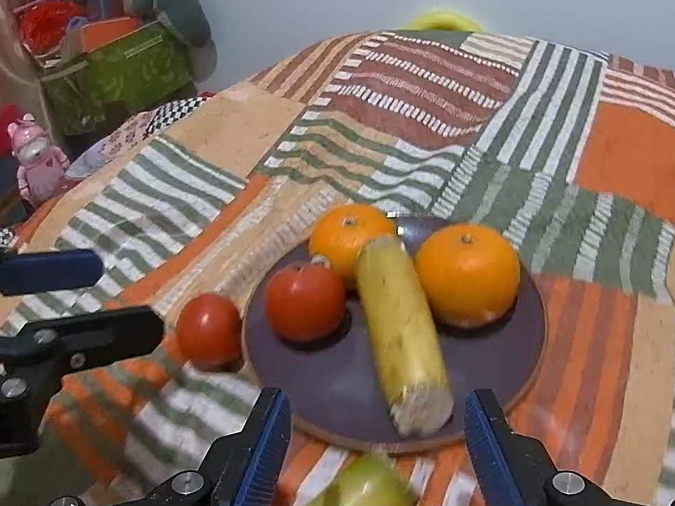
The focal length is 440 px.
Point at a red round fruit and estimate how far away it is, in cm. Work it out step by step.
Pixel: (306, 300)
Edges: (263, 309), (346, 298)
Size in the image = sqrt((346 - 263)^2 + (309 - 298)^2) = 84 px
Actual size ≈ 5.0 cm
Distance from the camera = focal length * actual size / size in the image = 440 * 5.0 / 84 = 26.2 cm
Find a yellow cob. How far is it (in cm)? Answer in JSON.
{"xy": [401, 336], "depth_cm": 21.5}
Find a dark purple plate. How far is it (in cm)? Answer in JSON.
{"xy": [331, 384], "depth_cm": 25.0}
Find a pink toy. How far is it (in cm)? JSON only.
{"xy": [34, 166], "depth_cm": 70.7}
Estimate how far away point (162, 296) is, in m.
0.321
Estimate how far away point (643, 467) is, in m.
0.193
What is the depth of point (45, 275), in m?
0.149
